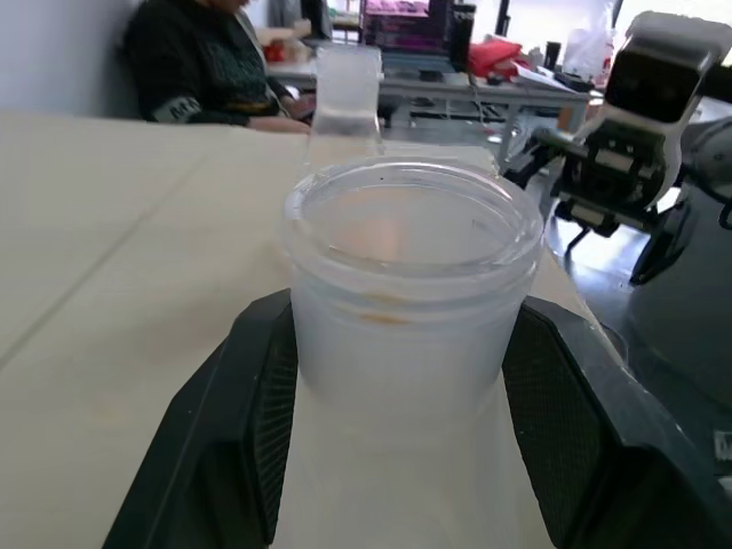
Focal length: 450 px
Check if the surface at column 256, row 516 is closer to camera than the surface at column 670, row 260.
Yes.
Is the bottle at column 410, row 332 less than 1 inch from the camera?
No.
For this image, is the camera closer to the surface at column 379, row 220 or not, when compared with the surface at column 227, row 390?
No.
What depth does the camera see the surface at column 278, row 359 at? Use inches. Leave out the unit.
2.9
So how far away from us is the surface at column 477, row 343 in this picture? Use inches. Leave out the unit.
3.1
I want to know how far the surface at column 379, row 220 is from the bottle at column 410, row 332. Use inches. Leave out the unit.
1.3
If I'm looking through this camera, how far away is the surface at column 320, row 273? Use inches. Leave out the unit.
2.9
